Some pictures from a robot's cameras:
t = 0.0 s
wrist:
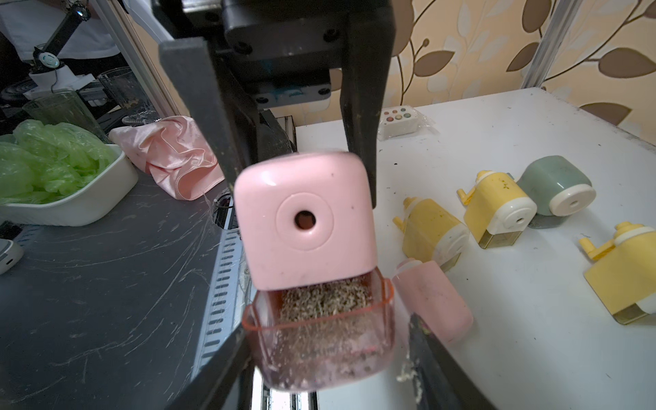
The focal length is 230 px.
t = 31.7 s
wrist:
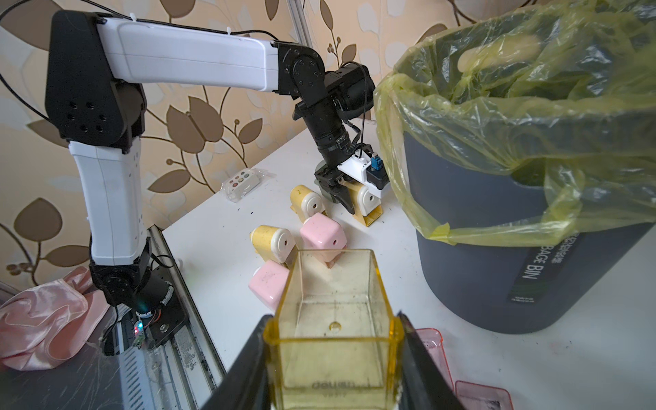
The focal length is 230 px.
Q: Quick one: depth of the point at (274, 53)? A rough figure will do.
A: 29 centimeters
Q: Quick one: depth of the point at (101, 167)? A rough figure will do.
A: 30 centimeters
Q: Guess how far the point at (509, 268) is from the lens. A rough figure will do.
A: 20 centimeters
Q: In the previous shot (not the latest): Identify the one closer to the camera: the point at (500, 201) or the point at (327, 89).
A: the point at (327, 89)
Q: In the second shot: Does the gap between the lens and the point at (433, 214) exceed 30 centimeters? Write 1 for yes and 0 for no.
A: 0
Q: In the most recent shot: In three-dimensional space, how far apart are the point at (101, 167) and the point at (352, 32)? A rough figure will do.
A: 68 centimeters
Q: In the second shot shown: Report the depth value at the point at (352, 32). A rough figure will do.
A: 68 centimeters
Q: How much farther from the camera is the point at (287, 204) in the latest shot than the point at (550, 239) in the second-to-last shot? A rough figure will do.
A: 27 centimeters
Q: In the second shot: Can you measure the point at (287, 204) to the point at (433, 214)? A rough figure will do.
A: 44 centimeters
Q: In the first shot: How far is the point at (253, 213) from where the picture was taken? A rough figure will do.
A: 8 centimeters
